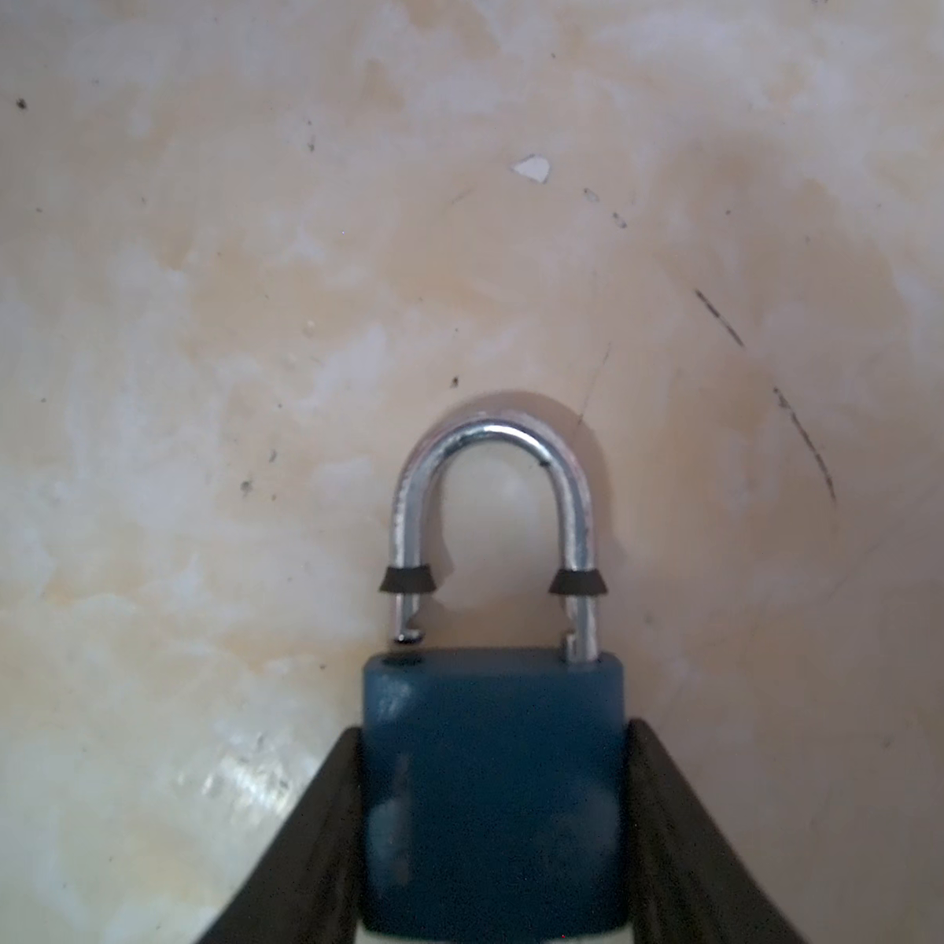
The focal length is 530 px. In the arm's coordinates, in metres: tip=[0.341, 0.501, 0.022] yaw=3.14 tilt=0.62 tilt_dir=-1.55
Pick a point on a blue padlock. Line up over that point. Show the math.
Blue padlock: pixel (489, 729)
Spot straight below the gripper: (481, 764)
Gap right in the picture ≈ 0.001 m
Gap up in the picture ≈ 0.009 m
Picture right, in the arm's axes = (cos(yaw), sin(yaw)) = (cos(3.14), sin(3.14)) = (-1.000, 0.002)
Picture up, in the arm's axes = (-sin(yaw), cos(yaw)) = (-0.002, -1.000)
Move = gap right × picture right + gap up × picture up = 0.001 × (-1.000, 0.002) + 0.009 × (-0.002, -1.000) = (-0.001, -0.009) m
Goal = tip + move = (0.341, 0.501) + (-0.001, -0.009) = (0.340, 0.492) m
Length of the move = √((-0.001)² + (-0.009)²) = 0.009 m
Lined up already (within 0.02 m)? 0.009 < 0.02, so yes
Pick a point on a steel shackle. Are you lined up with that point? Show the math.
Steel shackle: pixel (515, 427)
Spot straight below the gripper: (481, 764)
Gap right in the picture ≈ 0.007 m
Gap up in the picture ≈ 0.056 m
Picture right, in the arm's axes = (cos(yaw), sin(yaw)) = (cos(3.14), sin(3.14)) = (-1.000, 0.002)
Picture up, in the arm's axes = (-sin(yaw), cos(yaw)) = (-0.002, -1.000)
Move = gap right × picture right + gap up × picture up = 0.007 × (-1.000, 0.002) + 0.056 × (-0.002, -1.000) = (-0.007, -0.056) m
Goal = tip + move = (0.341, 0.501) + (-0.007, -0.056) = (0.334, 0.445) m
Length of the move = √((-0.007)² + (-0.056)²) = 0.056 m
Lined up (within 0.02 m)? 0.056 ≥ 0.02, so no
